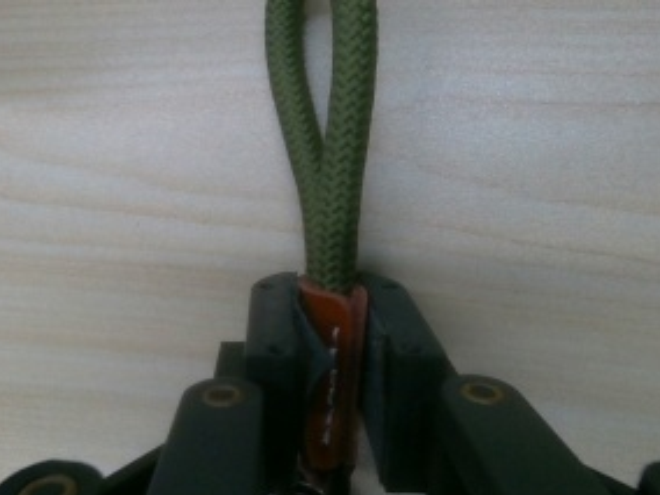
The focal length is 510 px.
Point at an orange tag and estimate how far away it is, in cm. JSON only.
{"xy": [335, 310], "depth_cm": 8.5}
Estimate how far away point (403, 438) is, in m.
0.07
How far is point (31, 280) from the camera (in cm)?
12.8
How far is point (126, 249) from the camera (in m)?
0.12
